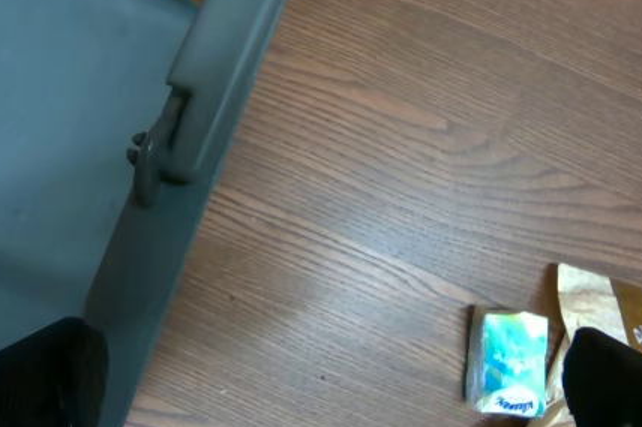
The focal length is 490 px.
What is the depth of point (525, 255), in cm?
39.7
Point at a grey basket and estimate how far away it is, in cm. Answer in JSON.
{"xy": [33, 9], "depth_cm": 34.8}
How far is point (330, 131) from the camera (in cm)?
39.3
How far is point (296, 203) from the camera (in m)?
0.38
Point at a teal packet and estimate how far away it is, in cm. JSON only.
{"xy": [506, 334], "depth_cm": 35.5}
